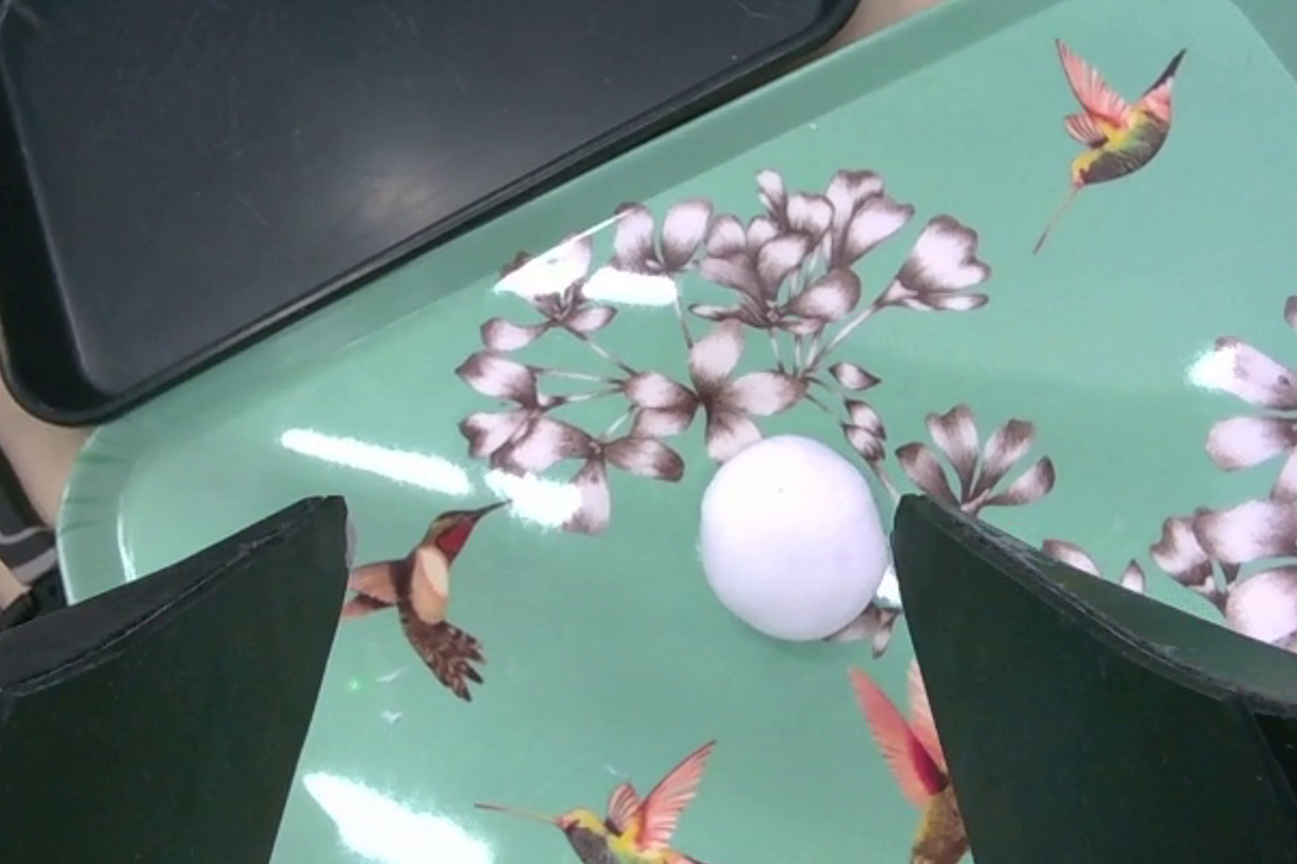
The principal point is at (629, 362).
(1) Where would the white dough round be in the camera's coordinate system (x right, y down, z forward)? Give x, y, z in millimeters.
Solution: (46, 48, 267)
